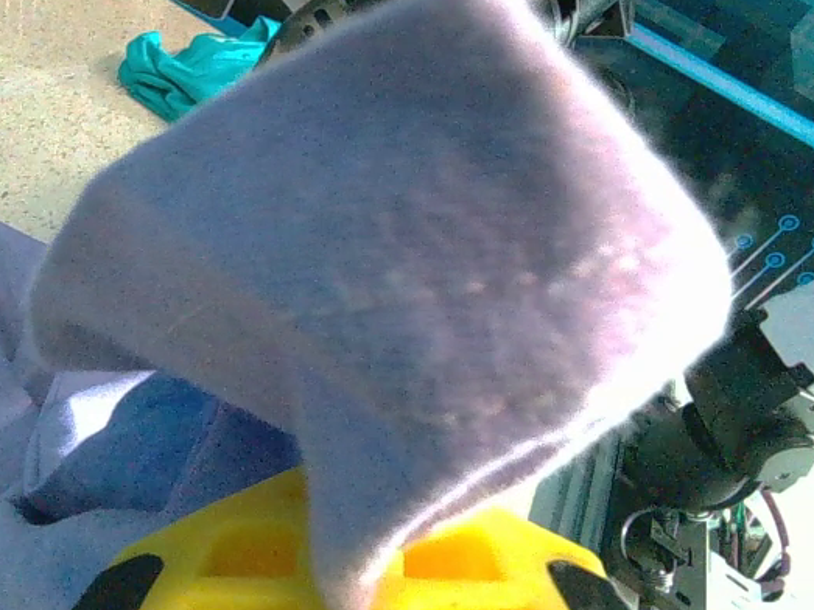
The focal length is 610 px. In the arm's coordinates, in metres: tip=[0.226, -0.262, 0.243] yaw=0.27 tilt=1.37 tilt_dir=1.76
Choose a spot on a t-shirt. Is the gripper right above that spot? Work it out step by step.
T-shirt: at (391, 243)
Spot straight below the gripper: below the picture
Error right in the picture ~ -0.016 m
Error up in the picture ~ -0.007 m (measured in the arm's xy plane; from this camera angle, the point appears above the landing spot)
Picture right, in the arm's axes = (cos(yaw), sin(yaw)) = (cos(0.27), sin(0.27)) = (0.964, 0.267)
Picture up, in the arm's axes = (-sin(yaw), cos(yaw)) = (-0.267, 0.964)
Move = error right * picture right + error up * picture up = -0.016 * (0.964, 0.267) + (-0.007) * (-0.267, 0.964) = (-0.014, -0.011) m
New position = tip + move = (0.226, -0.262) + (-0.014, -0.011) = (0.212, -0.273) m
Distance to move = sqrt((-0.014)**2 + (-0.011)**2) = 0.018 m
Lined up (within 0.02 m)? 0.018 < 0.02, so yes
